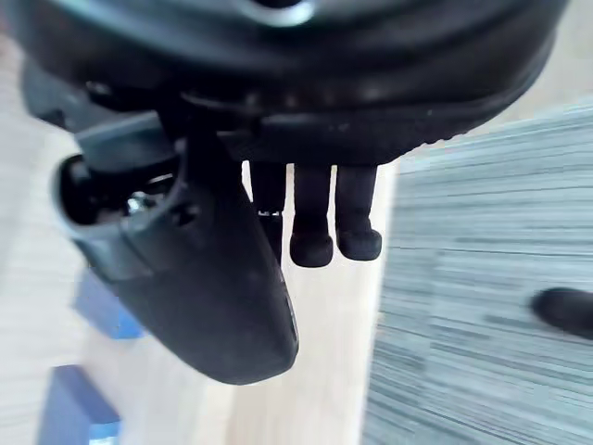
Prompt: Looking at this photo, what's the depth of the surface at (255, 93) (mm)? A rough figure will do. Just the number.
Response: 50

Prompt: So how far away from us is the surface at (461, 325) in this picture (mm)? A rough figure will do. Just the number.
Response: 550

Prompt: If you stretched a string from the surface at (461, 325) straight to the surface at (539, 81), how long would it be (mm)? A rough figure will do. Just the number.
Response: 441

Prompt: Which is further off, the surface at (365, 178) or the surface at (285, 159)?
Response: surface at (365, 178)

